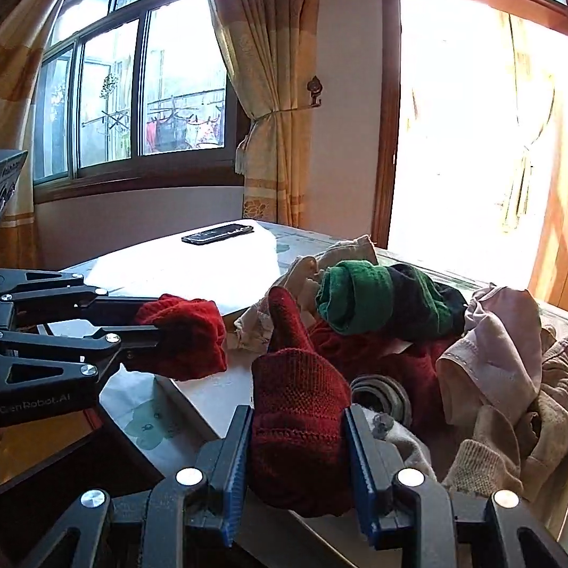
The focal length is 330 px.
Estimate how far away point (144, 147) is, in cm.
134.7
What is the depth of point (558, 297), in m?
0.942
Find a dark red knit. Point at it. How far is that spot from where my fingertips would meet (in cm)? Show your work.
Where the fingertips would meet: pixel (296, 420), depth ≈ 12.9 cm
Dark red knit: pixel (298, 416), depth ≈ 10.5 cm
Forward = object depth − fingertip depth = 10.5 − 12.9 = -2.4 cm
Right of the fingertips ≈ 0.0 cm
Down from the fingertips ≈ -0.8 cm
Distance = √(forward² + right² + down²) = √((-2.4)² + 0.0² + (-0.8)²) = 2.5 cm
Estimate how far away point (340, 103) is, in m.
1.031
